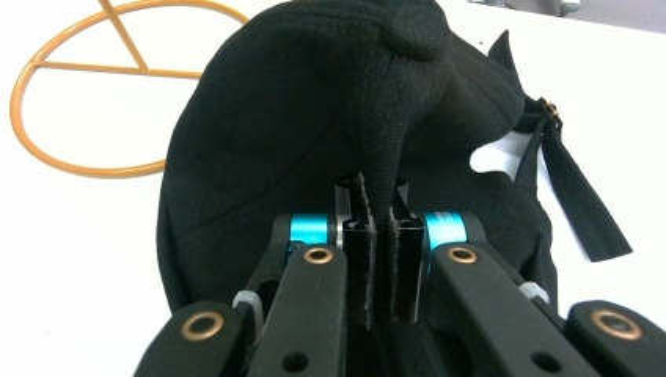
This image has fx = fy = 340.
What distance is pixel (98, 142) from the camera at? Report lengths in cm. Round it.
19
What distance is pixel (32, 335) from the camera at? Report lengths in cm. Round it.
14
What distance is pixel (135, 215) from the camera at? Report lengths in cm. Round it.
17
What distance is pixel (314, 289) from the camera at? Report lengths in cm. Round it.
6
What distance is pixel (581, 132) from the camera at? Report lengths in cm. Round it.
20
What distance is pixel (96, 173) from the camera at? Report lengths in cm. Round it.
18
